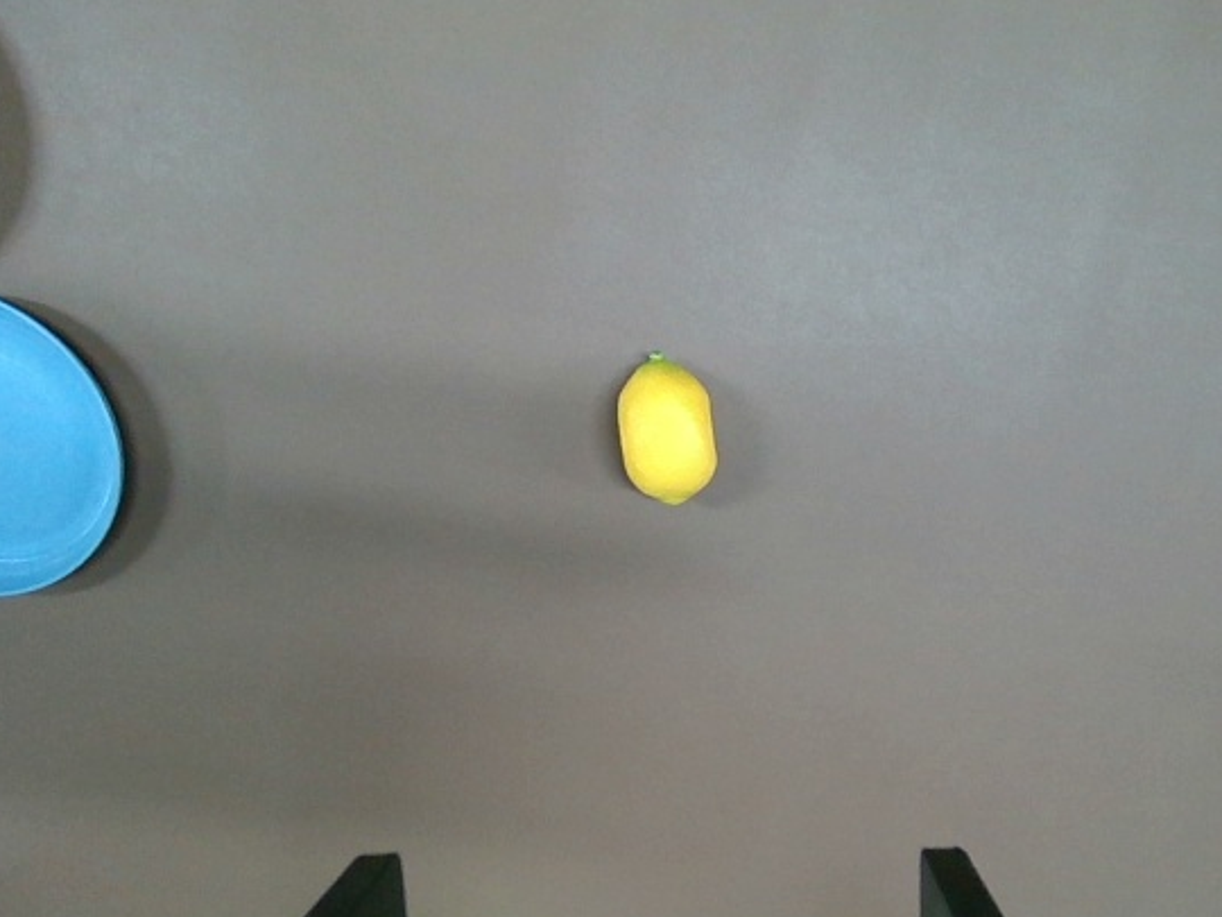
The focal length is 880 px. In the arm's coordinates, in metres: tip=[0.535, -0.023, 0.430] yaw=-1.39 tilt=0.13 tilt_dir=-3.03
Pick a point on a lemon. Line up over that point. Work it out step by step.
Lemon: at (664, 408)
Going straight down, the gripper lands at: (703, 488)
Gap right in the picture ≈ -0.023 m
Gap up in the picture ≈ 0.049 m
Picture right, in the arm's axes = (cos(yaw), sin(yaw)) = (cos(-1.39), sin(-1.39)) = (0.180, -0.984)
Picture up, in the arm's axes = (-sin(yaw), cos(yaw)) = (0.984, 0.180)
Move = gap right * picture right + gap up * picture up = -0.023 * (0.180, -0.984) + 0.049 * (0.984, 0.180) = (0.044, 0.031) m
Target = tip + move = (0.535, -0.023) + (0.044, 0.031) = (0.579, 0.008) m
Distance to move = sqrt(0.044^2 + 0.031^2) = 0.054 m
Lined up already (within 0.02 m)? 0.054 >= 0.02, so no
